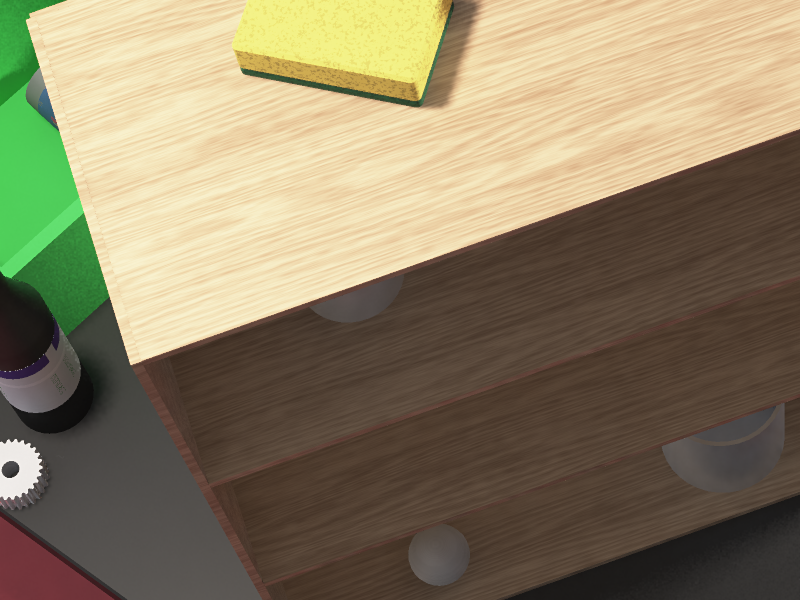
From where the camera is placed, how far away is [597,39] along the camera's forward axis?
1.37m

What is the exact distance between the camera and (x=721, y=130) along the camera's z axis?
4.377ft

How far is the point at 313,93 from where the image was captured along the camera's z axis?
1376 mm

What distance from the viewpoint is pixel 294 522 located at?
165.1 centimetres

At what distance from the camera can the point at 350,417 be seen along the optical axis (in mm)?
1485

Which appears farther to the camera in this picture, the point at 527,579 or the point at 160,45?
the point at 527,579

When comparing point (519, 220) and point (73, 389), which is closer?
point (519, 220)

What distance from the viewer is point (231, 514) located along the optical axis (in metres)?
1.57

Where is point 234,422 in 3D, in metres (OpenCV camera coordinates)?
(-0.096, 0.071, 1.493)

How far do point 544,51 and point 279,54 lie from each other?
14.0 cm

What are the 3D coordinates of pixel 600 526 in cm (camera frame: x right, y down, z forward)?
(14.0, 15.9, 180.7)

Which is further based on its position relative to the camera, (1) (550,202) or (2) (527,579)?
(2) (527,579)

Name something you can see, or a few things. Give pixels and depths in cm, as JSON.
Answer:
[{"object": "ball", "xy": [439, 555], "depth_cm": 177.0}]

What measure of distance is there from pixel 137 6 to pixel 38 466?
21.51 inches

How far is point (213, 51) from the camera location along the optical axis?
1.40 m

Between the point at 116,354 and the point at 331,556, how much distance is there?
0.35 m

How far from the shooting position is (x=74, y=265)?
187.6 cm

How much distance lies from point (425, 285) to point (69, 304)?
0.47 m
